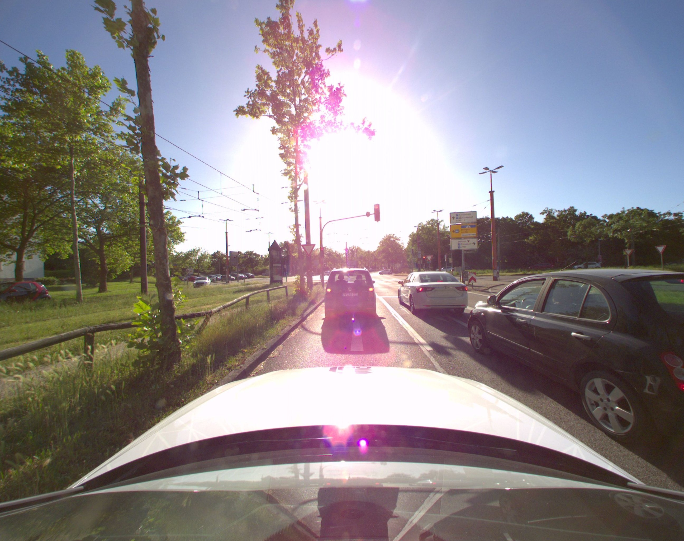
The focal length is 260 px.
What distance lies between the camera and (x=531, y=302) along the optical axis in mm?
3516

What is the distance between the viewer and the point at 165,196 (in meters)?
3.80

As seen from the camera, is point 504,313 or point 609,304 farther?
point 504,313

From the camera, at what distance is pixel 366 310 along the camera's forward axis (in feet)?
28.2

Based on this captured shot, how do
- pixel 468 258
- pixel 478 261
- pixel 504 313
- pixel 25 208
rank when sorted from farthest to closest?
pixel 468 258, pixel 478 261, pixel 25 208, pixel 504 313

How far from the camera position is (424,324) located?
23.6 ft

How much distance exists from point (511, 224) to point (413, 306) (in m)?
65.2

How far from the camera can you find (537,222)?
215ft

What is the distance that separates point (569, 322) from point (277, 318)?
6334 millimetres

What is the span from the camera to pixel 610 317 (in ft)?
8.03

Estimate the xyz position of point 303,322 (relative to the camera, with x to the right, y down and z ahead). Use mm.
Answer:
(-1268, 1562, 7555)

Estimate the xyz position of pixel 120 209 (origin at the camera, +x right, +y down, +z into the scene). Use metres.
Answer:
(-18.88, -4.89, 21.32)

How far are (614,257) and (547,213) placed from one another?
16.1 metres

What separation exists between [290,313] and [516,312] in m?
6.31

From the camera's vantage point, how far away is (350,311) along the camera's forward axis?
27.7ft

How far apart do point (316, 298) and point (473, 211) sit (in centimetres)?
1686

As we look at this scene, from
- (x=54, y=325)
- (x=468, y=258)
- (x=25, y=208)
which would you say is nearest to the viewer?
(x=54, y=325)

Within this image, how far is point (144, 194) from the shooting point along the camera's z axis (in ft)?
12.1

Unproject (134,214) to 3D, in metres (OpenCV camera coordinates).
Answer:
(-19.82, -5.03, 23.93)

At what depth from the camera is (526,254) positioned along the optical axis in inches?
2468

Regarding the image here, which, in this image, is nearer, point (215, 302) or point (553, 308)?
point (553, 308)

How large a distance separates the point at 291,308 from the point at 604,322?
26.0ft

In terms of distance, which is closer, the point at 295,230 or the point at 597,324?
the point at 597,324
